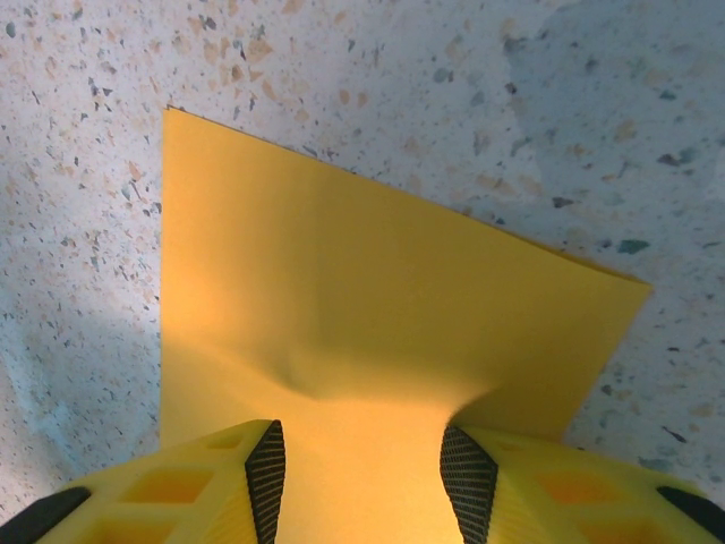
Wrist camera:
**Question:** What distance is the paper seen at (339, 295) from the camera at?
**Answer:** 89mm

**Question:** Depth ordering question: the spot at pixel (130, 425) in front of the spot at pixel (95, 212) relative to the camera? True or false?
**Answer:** false

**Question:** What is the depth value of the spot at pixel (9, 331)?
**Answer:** 155mm

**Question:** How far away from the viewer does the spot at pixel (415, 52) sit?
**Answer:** 67mm

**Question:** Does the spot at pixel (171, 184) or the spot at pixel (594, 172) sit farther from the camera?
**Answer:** the spot at pixel (171, 184)

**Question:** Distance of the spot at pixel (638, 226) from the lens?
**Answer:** 63mm

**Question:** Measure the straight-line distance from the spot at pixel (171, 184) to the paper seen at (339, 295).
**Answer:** 46mm

